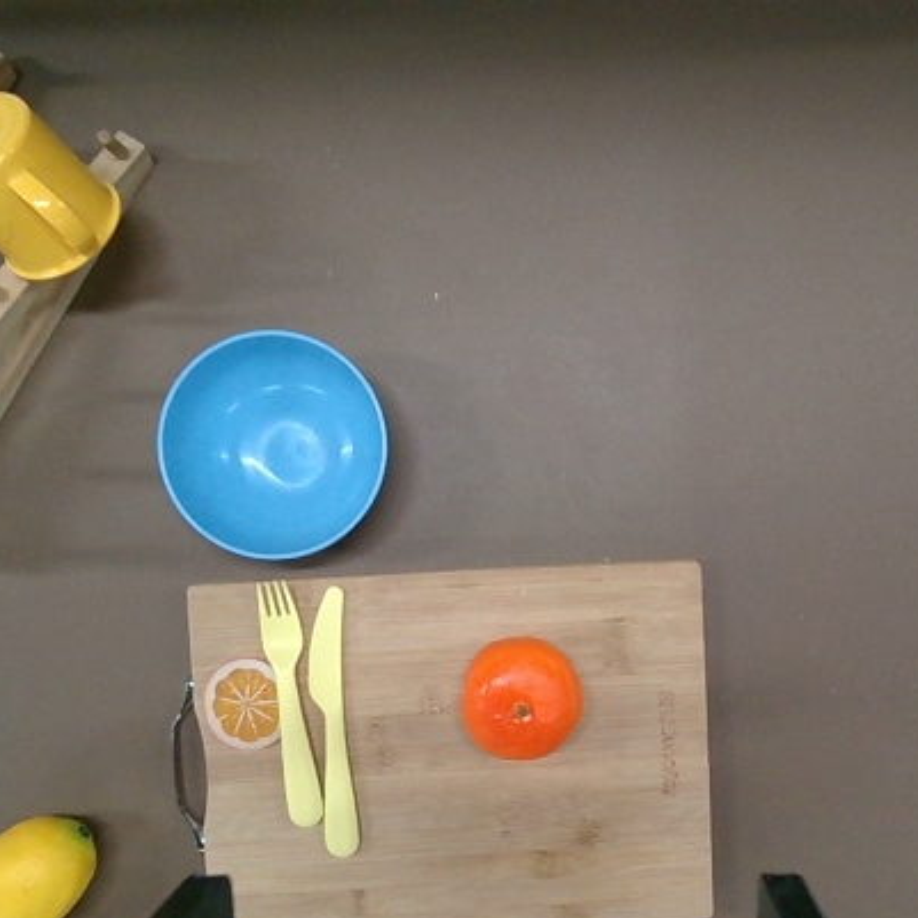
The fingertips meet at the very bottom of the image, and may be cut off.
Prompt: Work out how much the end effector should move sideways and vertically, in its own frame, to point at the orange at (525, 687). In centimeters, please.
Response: Left by 0.7 centimeters / down by 4.5 centimeters.

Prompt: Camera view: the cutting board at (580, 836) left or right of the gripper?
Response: Right.

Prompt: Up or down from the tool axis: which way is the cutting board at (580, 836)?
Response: Down.

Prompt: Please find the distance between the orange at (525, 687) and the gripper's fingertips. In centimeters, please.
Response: 35.9 centimeters.

